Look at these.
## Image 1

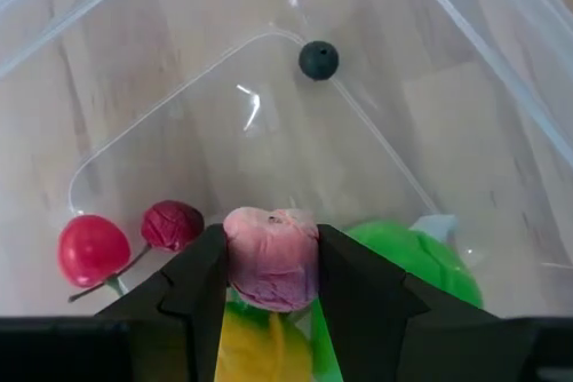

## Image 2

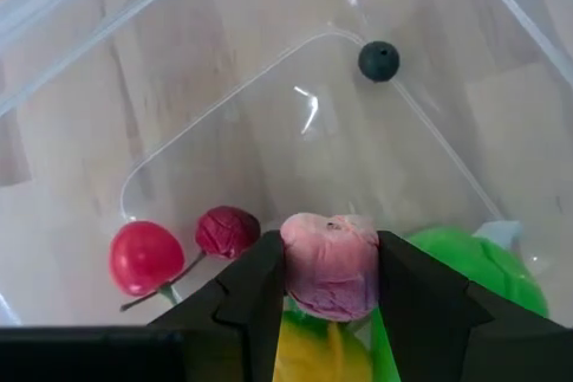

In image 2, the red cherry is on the left.
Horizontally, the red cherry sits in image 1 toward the left.
